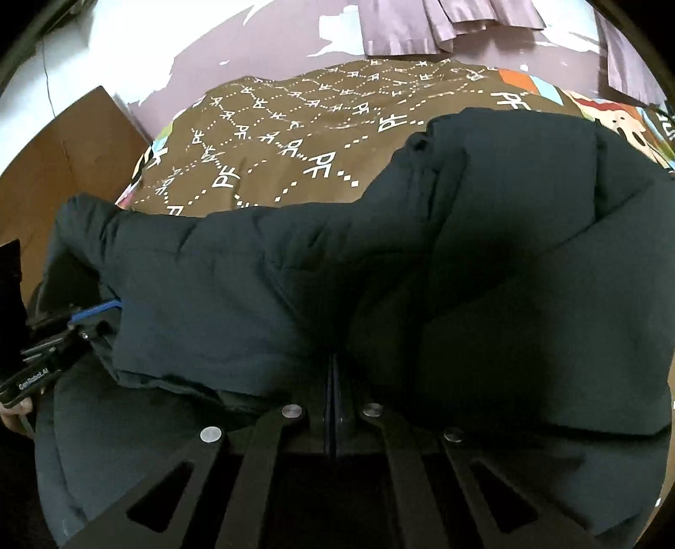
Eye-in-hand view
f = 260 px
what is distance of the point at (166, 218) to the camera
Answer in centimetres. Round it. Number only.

14

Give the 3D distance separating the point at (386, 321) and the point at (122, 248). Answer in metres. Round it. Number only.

0.18

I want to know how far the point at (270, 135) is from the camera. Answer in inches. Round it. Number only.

11

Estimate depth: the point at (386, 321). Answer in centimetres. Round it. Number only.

9

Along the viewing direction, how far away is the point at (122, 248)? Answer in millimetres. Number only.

138

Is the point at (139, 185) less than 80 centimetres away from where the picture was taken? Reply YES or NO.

YES.

